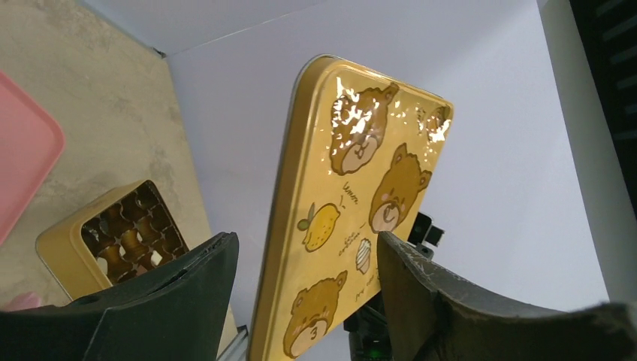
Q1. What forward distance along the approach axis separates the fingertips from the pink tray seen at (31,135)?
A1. About 0.233 m

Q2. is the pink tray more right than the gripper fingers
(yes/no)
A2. No

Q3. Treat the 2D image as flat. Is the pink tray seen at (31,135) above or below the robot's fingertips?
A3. Above

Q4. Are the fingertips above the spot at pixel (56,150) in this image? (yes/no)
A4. No

